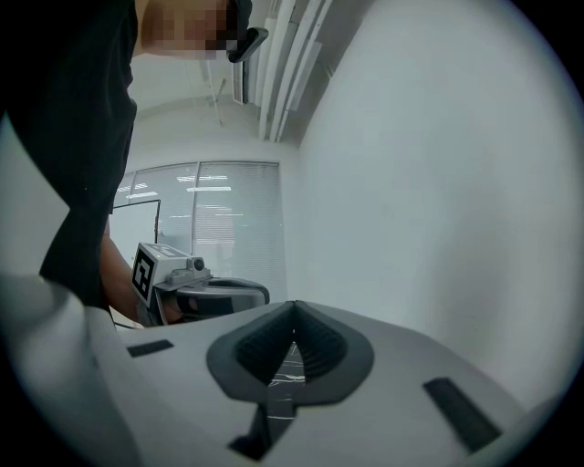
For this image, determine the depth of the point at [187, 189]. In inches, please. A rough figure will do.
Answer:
56 in.
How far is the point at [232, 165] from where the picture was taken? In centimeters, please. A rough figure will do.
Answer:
159 cm.
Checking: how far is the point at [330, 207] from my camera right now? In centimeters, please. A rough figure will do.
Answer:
111 cm.
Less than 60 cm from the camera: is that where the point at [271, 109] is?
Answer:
No.
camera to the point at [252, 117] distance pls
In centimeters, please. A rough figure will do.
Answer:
170 cm.
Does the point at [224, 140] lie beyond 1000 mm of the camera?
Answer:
Yes.
